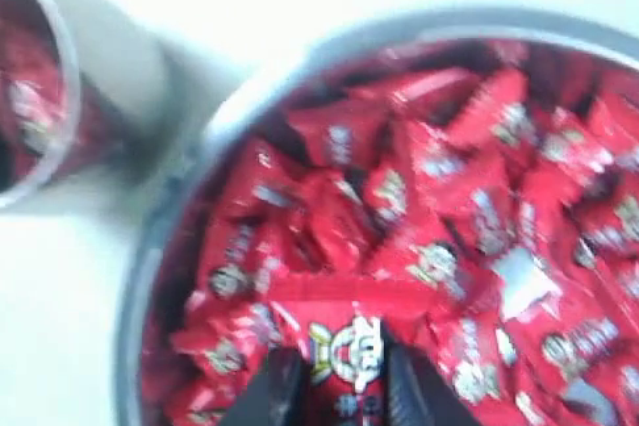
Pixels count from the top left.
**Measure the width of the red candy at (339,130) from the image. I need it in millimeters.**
26 mm

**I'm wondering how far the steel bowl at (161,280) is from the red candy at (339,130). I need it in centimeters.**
7.5 cm

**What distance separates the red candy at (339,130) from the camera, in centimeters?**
20.5 cm

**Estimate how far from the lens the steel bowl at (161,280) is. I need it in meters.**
0.210 m

